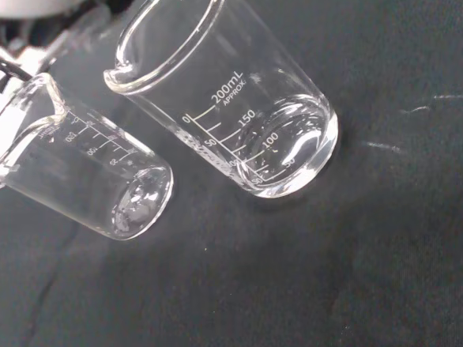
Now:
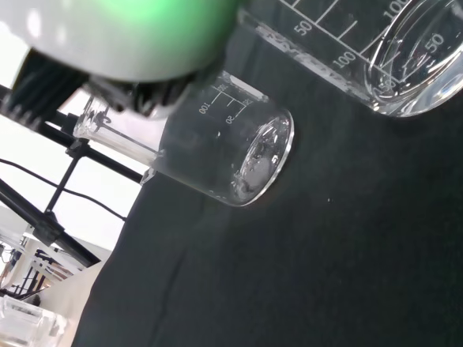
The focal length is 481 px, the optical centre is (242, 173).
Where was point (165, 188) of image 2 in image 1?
[23, 203]
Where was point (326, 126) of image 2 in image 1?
[202, 186]
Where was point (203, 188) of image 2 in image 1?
[89, 223]
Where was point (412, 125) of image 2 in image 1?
[268, 206]
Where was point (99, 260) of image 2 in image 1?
out of view
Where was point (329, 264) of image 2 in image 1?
[205, 299]
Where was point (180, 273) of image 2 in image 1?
[52, 293]
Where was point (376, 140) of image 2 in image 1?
[242, 208]
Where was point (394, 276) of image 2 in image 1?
[253, 312]
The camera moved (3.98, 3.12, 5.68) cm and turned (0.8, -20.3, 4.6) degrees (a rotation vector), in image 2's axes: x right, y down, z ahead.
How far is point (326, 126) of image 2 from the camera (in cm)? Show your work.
Same point in image 1: (202, 186)
Lens distortion: small
With the camera's turn undone = (202, 186) rotated by (-0.8, 20.3, -4.6) degrees = (377, 190)
Shift in y = 190 - 126 = 64 px
Pixels from centre = 190 - 173 = 17 px
Depth = (focal length × move down - pixels from centre × move ahead) / shift = (481 × 3.12 - 17 × 5.68) / 64 = (1500.72 - 96.56) / 64 = 1404.16 / 64 = 21.9 cm
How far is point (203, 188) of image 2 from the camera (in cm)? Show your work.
Same point in image 1: (89, 223)
Lens distortion: small
With the camera's turn undone = (89, 223) rotated by (-0.8, 20.3, -4.6) degrees = (269, 232)
Shift in x = 269 - 203 = 66 px
Pixels from centre = 269 - 242 = 27 px
Depth = (focal length × move right - pixels from centre × move ahead) / shift = (481 × 3.98 - 27 × 5.68) / 66 = (1914.38 - 153.36) / 66 = 1761.02 / 66 = 26.7 cm
